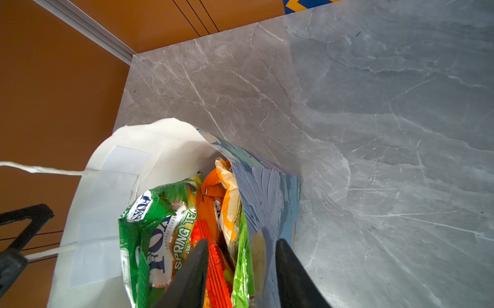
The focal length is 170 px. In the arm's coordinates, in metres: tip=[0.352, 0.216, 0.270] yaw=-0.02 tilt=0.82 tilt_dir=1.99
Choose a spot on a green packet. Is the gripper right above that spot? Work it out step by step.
Green packet: pixel (170, 221)
Spot straight below the gripper: (300, 215)
Offset right in the image ≈ -0.097 m
Offset up in the image ≈ 0.004 m
Image right, in the arm's axes = (cos(yaw), sin(yaw)) = (cos(-0.02), sin(-0.02)) = (1.000, -0.020)
Image up, in the arm's axes = (-sin(yaw), cos(yaw)) = (0.020, 1.000)
Move = offset right · image right + offset up · image up = -0.097 · (1.000, -0.020) + 0.004 · (0.020, 1.000) = (-0.097, 0.006) m
New position = tip + move = (0.352, 0.216) + (-0.097, 0.006) = (0.255, 0.222) m
Distance to move = √((-0.097)² + 0.006²) = 0.097 m
Lined up (within 0.02 m)? 0.097 ≥ 0.02, so no
